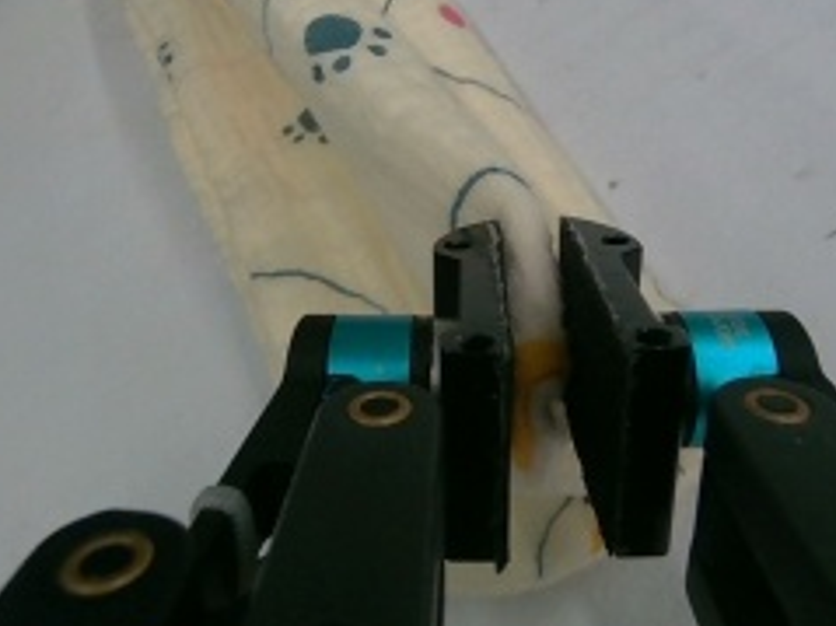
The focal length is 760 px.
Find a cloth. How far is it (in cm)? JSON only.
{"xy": [362, 141], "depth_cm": 13.4}
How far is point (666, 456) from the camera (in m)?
0.075
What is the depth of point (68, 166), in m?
0.211
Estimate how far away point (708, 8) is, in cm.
18.2
